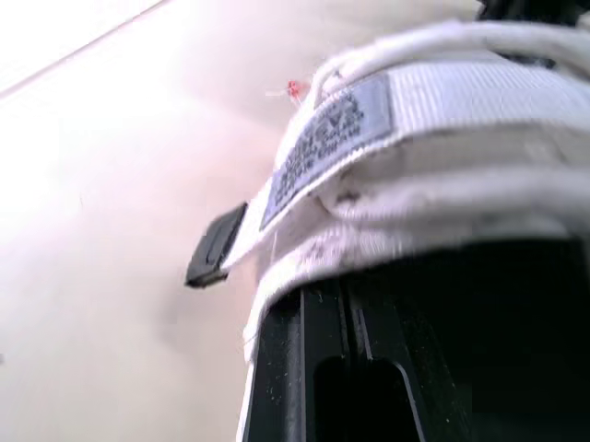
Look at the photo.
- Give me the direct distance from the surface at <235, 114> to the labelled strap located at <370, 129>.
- The surface at <235, 114> and the labelled strap located at <370, 129> are 12.8 centimetres apart.
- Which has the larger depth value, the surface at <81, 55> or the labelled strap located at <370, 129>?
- Given the surface at <81, 55> and the labelled strap located at <370, 129>, the farther one from the lens is the surface at <81, 55>.
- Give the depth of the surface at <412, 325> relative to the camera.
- From the look of it, the surface at <412, 325> is 6.4 centimetres from the camera.
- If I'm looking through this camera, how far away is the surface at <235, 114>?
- From the viewpoint of this photo, the surface at <235, 114> is 17.9 centimetres away.
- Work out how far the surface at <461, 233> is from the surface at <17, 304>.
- As the crow flies, the surface at <461, 233> to the surface at <17, 304> is 14.3 centimetres.
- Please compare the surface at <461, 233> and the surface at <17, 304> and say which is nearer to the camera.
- Between the surface at <461, 233> and the surface at <17, 304>, the one more in the foreground is the surface at <461, 233>.
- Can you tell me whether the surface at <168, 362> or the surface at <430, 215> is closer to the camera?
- Between the surface at <168, 362> and the surface at <430, 215>, the one that comes first in depth is the surface at <430, 215>.
